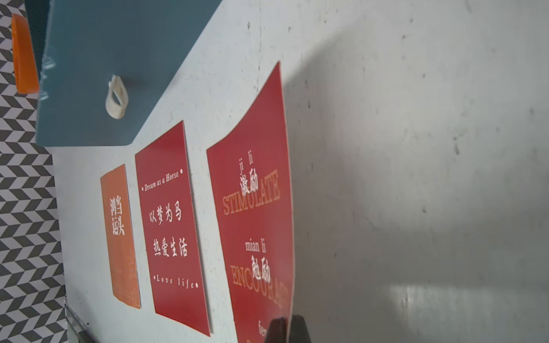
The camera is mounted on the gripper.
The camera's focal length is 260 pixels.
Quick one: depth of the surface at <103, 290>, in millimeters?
I'd say 334 millimeters.

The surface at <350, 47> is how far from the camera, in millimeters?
It's roughly 98 millimeters from the lens.

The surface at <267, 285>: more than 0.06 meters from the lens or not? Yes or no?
Yes.

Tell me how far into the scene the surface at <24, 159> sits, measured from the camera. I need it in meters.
Its depth is about 0.575 meters.

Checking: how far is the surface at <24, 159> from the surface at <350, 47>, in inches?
~30.3 inches

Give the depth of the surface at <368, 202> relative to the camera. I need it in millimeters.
96 millimeters.

